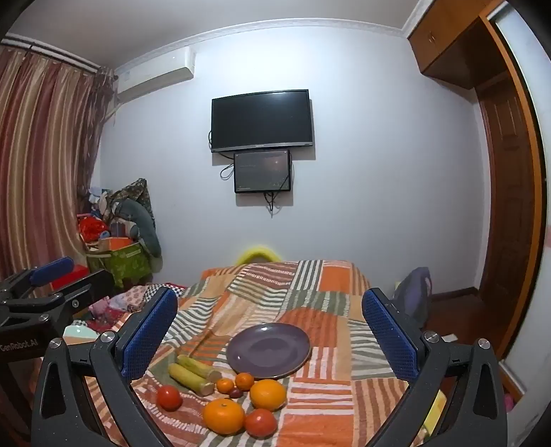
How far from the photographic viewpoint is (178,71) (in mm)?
1360

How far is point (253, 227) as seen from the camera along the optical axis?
5.165ft

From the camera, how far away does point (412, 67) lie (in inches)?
49.12

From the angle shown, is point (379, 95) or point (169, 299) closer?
point (169, 299)

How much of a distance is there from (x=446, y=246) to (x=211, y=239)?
192.8cm

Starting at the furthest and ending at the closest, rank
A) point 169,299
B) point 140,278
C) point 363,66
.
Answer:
1. point 140,278
2. point 363,66
3. point 169,299

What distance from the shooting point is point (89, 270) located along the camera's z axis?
4.150ft

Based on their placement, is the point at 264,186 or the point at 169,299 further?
the point at 264,186

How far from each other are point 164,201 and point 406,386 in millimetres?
1848

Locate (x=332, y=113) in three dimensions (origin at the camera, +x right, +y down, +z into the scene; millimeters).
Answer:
(418, -795, 1405)

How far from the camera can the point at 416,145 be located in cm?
135.3

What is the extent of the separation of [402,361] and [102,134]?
2622 mm

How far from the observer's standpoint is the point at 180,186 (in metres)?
1.595

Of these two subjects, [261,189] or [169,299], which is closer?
[169,299]

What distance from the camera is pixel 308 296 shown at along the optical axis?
0.687 m

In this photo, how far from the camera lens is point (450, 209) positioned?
1375 millimetres

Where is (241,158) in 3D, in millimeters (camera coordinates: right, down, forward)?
(-233, -448, 1442)

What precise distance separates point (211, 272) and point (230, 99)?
48.66 inches

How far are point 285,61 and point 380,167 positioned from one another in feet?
3.616

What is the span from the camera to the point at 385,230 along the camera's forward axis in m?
1.466

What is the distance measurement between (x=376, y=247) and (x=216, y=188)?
1263mm

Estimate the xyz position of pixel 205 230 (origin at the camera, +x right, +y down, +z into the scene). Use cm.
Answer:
(-53.2, 5.1, 161.5)

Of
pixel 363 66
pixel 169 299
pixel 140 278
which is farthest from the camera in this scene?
pixel 140 278
